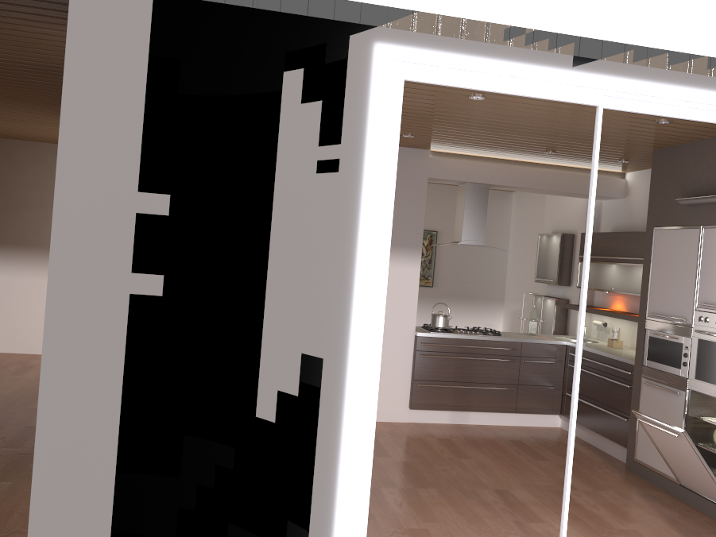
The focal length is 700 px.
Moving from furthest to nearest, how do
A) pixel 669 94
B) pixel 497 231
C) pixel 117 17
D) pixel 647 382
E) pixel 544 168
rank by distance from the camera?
pixel 497 231 > pixel 544 168 > pixel 647 382 > pixel 669 94 > pixel 117 17

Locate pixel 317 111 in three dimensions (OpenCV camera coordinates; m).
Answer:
(-0.19, -0.72, 3.25)

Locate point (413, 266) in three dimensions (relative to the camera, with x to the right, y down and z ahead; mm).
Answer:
(549, -20, 6931)

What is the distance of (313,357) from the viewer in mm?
3287

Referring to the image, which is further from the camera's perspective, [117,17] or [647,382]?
[647,382]

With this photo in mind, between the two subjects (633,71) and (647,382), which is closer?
(633,71)

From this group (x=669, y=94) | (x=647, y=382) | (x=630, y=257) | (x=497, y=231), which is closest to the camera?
(x=669, y=94)

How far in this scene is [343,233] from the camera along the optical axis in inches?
130

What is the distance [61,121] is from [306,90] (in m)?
1.07

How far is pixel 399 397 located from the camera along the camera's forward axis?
6.95 m

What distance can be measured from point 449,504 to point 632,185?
411 cm

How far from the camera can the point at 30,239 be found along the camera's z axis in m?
9.01

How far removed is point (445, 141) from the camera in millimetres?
6310

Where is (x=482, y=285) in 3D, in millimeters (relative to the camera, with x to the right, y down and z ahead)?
(1807, 247, 10174)

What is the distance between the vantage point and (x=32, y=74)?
498cm

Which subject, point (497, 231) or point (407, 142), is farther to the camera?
point (497, 231)

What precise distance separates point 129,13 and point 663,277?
446 centimetres

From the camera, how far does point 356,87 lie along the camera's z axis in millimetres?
3278

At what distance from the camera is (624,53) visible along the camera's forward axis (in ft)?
11.6

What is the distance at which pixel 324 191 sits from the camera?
10.7 feet

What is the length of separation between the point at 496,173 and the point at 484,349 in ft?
5.79

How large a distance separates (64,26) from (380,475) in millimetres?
3631

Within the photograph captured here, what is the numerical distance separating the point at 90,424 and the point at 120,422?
0.12 metres
